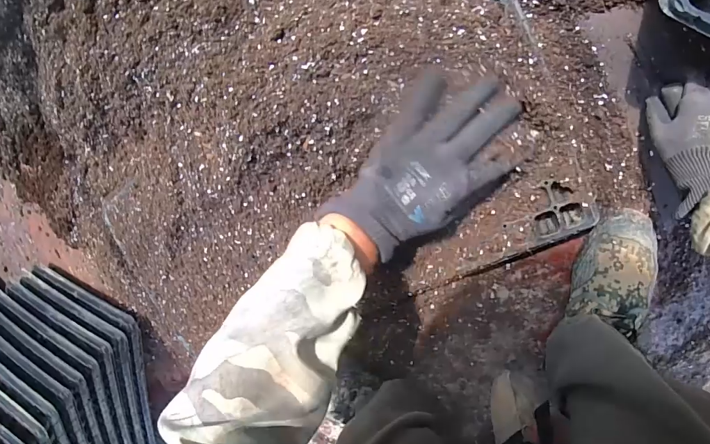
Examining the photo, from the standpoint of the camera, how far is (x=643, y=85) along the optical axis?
336mm

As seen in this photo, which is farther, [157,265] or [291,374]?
[157,265]

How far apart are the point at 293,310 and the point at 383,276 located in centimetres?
15.1

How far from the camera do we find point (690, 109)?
10.30 inches

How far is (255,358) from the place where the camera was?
26.6 centimetres

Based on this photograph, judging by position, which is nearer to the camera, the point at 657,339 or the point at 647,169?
the point at 647,169

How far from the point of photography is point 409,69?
33.5cm

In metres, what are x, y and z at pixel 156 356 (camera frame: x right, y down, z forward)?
(-0.343, 0.200, 0.637)

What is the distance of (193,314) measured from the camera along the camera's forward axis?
0.521 m

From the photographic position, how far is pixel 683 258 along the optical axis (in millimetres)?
380

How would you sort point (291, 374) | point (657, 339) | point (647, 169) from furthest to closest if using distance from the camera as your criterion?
point (657, 339) → point (647, 169) → point (291, 374)

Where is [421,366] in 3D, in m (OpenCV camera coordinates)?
(0.082, 0.183, 0.520)

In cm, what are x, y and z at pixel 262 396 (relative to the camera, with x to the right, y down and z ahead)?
(-6.6, 11.2, 26.7)

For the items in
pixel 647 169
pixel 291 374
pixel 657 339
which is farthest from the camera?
pixel 657 339

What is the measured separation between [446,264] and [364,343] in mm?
174

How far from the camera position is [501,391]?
439 millimetres

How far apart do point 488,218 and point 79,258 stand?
25.21 inches

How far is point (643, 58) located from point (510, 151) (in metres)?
0.179

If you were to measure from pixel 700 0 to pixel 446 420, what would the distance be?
574mm

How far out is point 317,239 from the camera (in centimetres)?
32.9

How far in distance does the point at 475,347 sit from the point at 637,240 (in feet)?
0.773

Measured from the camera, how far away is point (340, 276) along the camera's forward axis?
0.319 metres
